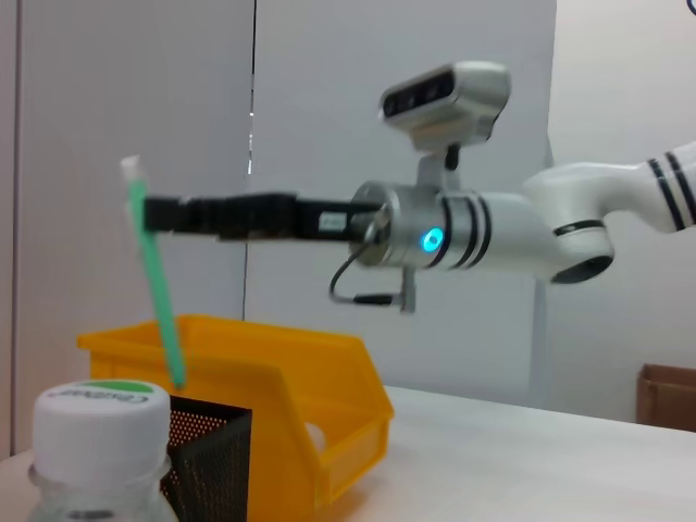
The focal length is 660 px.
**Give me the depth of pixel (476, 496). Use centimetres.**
54.6 cm

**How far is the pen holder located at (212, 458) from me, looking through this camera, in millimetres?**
345 mm

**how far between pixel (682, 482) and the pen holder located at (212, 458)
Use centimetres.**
45.9 cm

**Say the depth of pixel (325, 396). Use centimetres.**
57.4 cm

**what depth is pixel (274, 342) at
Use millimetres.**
595 mm

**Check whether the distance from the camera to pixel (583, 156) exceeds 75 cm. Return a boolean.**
true

